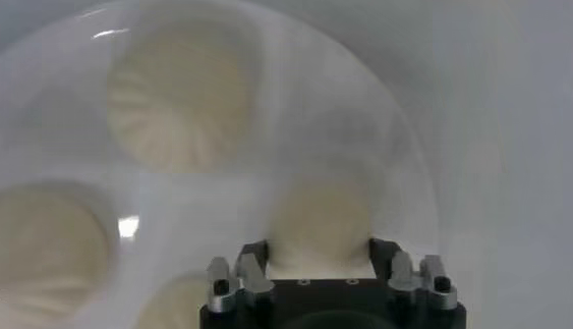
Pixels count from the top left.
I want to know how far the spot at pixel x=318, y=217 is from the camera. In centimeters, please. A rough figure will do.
about 23 centimeters
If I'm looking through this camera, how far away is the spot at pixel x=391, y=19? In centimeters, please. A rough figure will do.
about 24 centimeters
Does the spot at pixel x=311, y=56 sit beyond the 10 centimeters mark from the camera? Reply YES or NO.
YES
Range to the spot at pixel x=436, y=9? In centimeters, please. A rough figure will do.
about 25 centimeters
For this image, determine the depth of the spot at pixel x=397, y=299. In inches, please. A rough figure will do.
about 6 inches
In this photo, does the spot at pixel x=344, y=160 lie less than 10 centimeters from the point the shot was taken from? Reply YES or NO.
NO
